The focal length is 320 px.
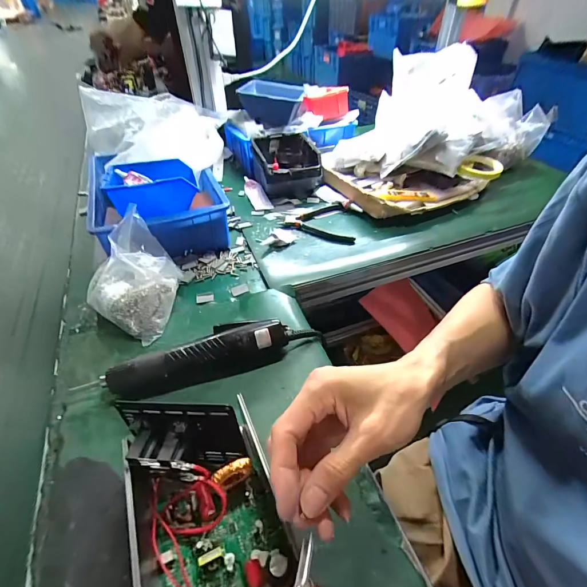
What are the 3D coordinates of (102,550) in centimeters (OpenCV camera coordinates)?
(-15.3, 20.6, 26.0)

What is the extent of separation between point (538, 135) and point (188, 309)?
0.792 meters

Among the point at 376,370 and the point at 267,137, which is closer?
the point at 376,370

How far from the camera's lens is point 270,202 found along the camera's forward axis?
64.7 centimetres

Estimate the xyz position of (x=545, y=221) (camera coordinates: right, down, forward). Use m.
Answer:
(0.235, -0.067, 0.301)

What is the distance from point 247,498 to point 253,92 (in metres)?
0.701

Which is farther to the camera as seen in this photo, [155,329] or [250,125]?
[250,125]

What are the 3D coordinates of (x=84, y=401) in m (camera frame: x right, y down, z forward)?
(-0.223, 0.116, 0.346)

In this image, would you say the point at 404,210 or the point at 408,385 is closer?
the point at 408,385

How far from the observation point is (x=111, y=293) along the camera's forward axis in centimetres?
40.4

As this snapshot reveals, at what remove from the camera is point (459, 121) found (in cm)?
85.6

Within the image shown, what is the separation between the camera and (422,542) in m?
0.357

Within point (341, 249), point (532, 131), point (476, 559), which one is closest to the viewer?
point (476, 559)

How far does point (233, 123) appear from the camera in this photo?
2.336 ft

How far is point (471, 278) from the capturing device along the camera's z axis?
3.687 ft

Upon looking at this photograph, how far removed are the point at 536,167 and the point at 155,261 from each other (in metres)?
0.821

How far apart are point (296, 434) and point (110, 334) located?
1.042ft

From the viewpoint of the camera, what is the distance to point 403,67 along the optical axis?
0.796 metres

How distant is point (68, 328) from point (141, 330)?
0.103 m

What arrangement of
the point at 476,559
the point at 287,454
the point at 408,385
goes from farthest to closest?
the point at 476,559, the point at 408,385, the point at 287,454

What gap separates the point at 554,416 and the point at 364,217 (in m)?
0.423

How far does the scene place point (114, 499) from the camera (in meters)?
0.285

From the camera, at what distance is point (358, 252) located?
556mm
